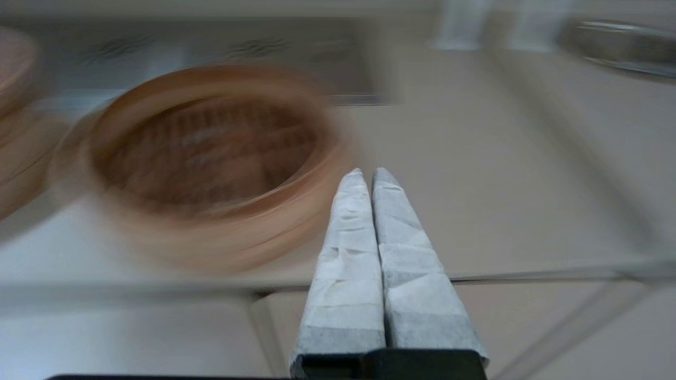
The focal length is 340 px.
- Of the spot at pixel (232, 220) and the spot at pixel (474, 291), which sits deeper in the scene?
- The spot at pixel (474, 291)
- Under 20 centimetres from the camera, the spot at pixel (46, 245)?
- Nope
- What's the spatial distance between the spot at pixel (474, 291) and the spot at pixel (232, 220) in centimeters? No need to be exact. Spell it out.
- Twenty-four centimetres
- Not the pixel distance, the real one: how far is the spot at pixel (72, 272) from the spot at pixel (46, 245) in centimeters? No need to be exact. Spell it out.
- Five centimetres
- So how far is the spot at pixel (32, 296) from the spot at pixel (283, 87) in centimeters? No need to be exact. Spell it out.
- Thirty-three centimetres
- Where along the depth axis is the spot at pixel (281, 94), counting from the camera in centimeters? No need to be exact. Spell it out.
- Forty-two centimetres
